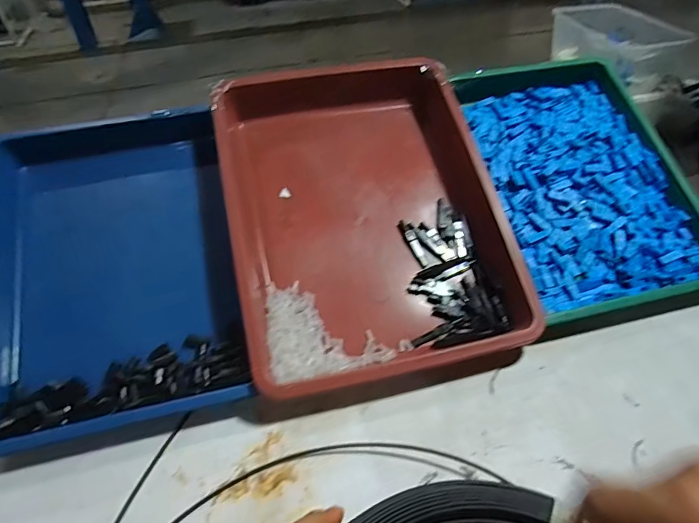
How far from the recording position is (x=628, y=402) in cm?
39.6

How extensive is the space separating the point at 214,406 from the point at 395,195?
28.9cm

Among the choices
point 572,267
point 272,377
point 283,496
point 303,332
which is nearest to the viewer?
point 283,496

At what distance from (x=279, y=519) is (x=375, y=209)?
1.020 feet

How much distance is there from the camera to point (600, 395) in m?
0.402

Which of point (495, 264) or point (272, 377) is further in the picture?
point (495, 264)

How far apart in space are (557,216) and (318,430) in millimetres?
347

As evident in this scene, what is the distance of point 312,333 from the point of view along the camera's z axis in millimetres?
434

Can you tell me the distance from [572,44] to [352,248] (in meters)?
0.474

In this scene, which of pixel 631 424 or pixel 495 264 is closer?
pixel 631 424

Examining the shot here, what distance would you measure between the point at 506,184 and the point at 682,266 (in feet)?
0.638

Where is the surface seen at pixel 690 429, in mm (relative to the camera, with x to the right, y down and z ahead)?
(281, 139, 375)

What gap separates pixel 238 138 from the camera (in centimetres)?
51.8

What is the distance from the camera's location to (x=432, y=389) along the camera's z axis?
1.354 feet

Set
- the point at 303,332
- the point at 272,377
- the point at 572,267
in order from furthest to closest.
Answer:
the point at 572,267, the point at 303,332, the point at 272,377

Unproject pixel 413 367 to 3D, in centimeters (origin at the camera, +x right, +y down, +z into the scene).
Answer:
(5.6, 9.3, 39.5)

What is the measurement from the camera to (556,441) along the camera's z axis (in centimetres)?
37.3

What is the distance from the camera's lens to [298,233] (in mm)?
491

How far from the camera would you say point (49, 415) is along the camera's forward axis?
381mm

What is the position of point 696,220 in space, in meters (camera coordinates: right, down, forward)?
(0.372, -0.044, 0.486)

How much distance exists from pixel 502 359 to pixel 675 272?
202 mm

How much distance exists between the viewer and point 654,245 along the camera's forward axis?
18.92 inches

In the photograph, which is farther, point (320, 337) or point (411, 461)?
point (320, 337)
